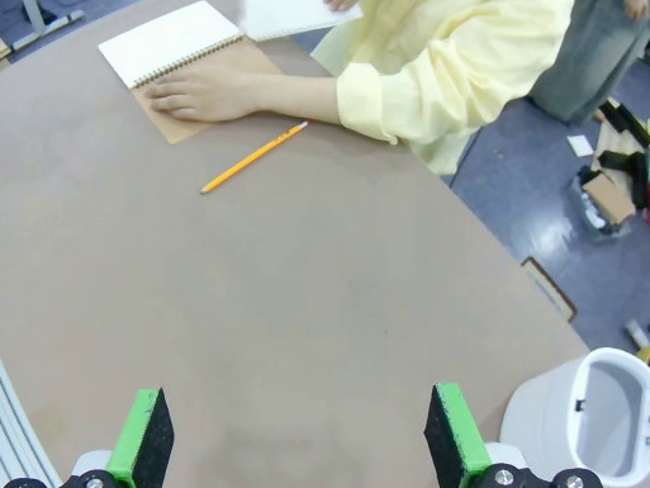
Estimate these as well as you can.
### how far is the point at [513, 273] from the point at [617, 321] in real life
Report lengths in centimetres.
144.3

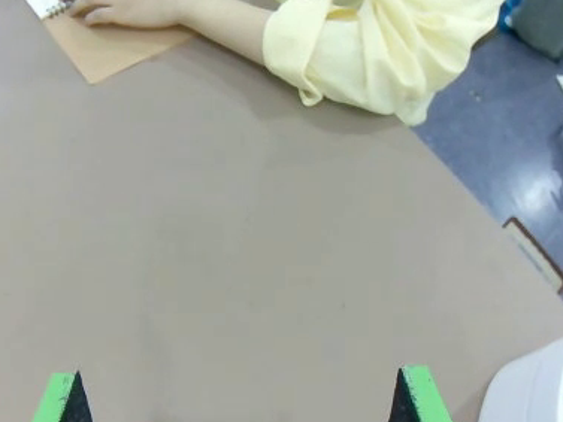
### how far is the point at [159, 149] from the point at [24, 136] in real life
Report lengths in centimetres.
15.1

